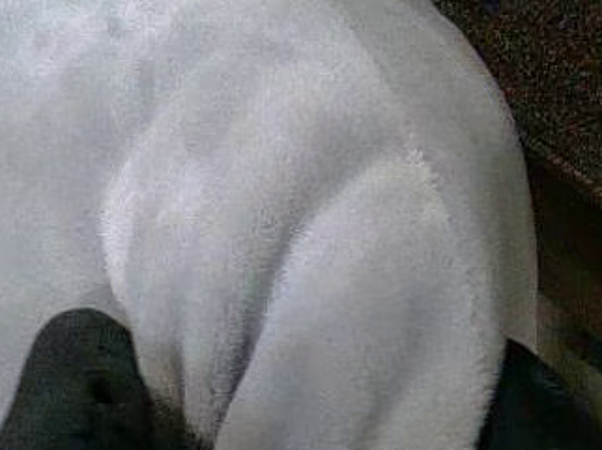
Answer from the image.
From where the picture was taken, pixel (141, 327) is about 3.4 inches away.
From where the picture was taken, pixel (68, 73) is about 4.4 inches away.
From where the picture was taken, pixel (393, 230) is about 2.9 inches away.
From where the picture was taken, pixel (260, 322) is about 3.0 inches away.
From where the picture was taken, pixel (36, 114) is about 4.4 inches away.
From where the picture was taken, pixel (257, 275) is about 3.0 inches away.
